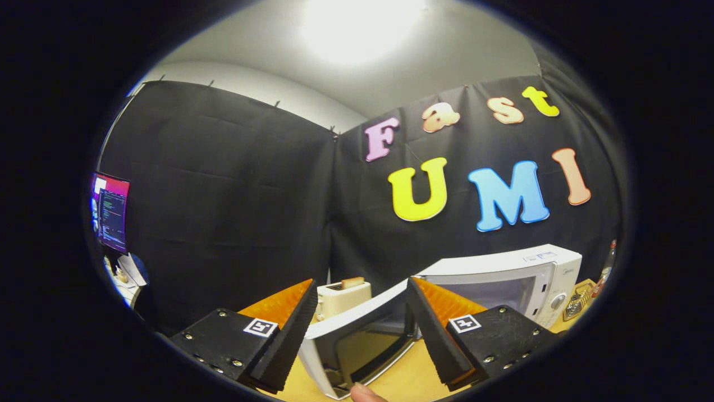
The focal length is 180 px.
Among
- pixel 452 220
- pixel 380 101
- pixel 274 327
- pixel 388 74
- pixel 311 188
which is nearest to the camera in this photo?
pixel 274 327

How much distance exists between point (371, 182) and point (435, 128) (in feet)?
1.67

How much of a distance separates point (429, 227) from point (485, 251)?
10.94 inches

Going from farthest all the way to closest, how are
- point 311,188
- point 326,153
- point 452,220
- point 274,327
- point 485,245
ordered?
point 326,153 > point 311,188 > point 452,220 > point 485,245 > point 274,327

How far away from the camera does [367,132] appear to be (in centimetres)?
120.7

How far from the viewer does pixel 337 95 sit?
2193 mm

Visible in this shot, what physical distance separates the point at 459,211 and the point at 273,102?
165.9cm

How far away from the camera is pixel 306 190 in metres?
1.09

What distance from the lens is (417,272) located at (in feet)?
2.38

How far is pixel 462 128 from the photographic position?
0.76 m

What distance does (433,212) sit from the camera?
0.76 m

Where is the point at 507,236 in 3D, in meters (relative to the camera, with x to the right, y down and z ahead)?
(0.580, 0.151, 0.524)

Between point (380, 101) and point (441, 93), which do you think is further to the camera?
point (380, 101)

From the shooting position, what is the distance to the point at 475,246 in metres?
0.60

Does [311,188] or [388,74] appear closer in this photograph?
[311,188]

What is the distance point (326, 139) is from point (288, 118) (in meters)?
0.36

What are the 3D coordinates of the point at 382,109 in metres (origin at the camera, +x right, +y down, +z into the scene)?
(0.374, -1.597, 2.446)

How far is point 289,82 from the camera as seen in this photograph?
176.0 cm

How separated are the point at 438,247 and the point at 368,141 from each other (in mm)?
866

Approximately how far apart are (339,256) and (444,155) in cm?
85.4

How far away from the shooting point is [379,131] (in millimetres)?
1140

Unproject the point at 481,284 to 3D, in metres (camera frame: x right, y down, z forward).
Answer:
(0.232, 0.176, 0.252)

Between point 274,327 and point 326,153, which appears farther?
point 326,153
